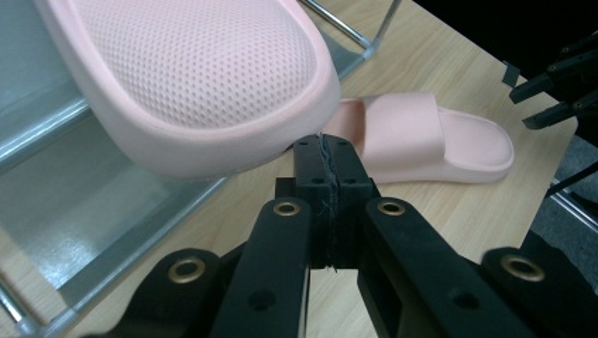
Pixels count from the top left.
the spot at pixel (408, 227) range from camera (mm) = 70
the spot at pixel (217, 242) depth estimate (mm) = 293
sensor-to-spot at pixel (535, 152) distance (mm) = 408
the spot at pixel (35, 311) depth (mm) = 246
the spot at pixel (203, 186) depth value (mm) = 311
